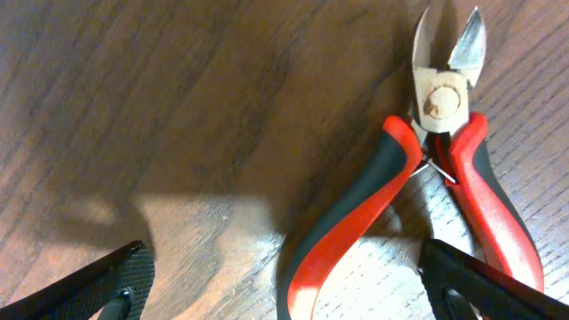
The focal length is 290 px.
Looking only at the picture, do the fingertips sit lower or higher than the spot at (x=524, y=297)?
higher
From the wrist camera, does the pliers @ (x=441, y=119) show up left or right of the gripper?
right
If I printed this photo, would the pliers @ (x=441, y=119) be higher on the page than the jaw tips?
yes
